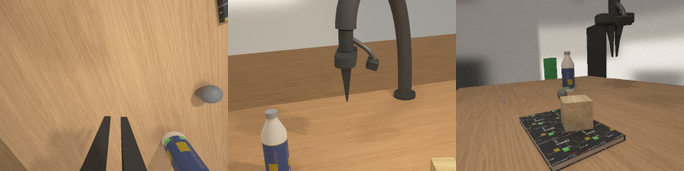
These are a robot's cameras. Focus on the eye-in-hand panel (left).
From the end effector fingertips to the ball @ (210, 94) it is 22.0 cm.
